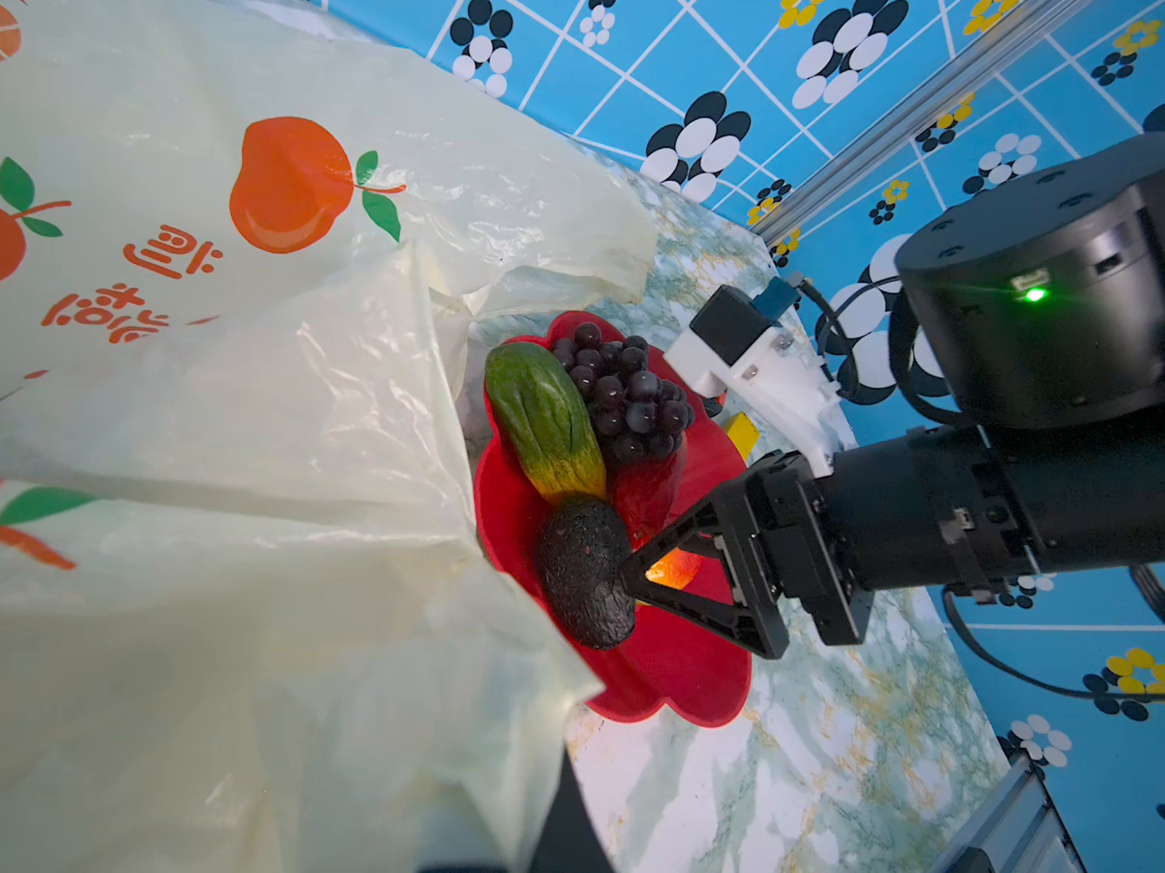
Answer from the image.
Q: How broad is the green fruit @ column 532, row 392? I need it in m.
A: I'd estimate 0.047 m.
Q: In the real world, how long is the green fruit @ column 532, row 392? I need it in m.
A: Looks like 0.092 m.
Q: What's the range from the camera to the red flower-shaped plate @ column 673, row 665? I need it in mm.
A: It's 299 mm away.
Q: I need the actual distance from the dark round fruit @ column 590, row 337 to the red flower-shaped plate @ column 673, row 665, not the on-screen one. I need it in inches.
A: It's about 7.8 in.
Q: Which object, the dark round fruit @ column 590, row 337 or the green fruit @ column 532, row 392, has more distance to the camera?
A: My answer is the dark round fruit.
